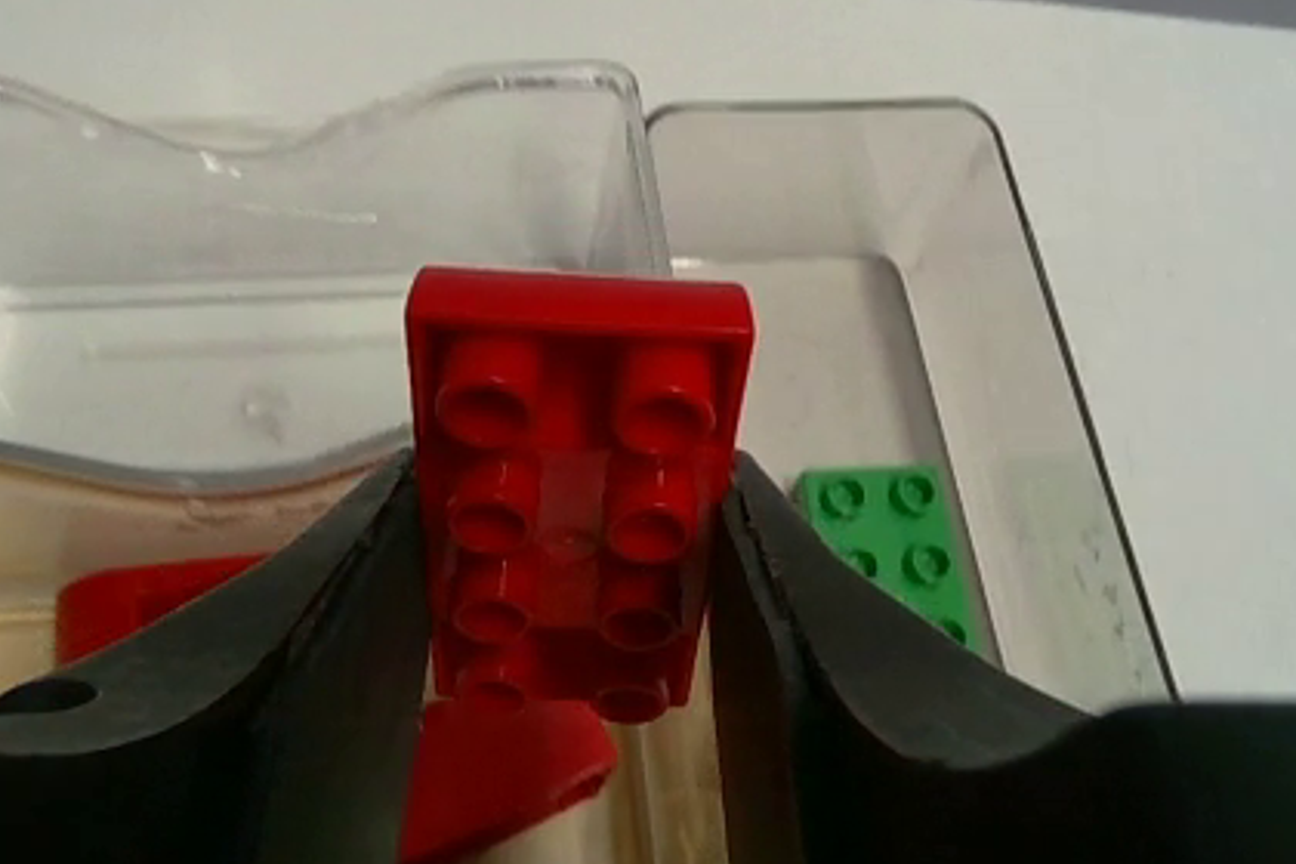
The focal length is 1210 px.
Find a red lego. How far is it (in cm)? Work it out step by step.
Location: (572, 399)
Opposite edges: (419, 488), (715, 505)
Size in pixels = sqrt((715 - 419)^2 + (505 - 488)^2) = 296 px
Physical size ≈ 3.1 cm
Distance from the camera = focal length * physical size / size in pixels = 1210 * 3.1 / 296 = 12.7 cm
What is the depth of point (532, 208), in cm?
28.1
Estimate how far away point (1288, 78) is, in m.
0.361
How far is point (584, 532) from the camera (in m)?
0.131
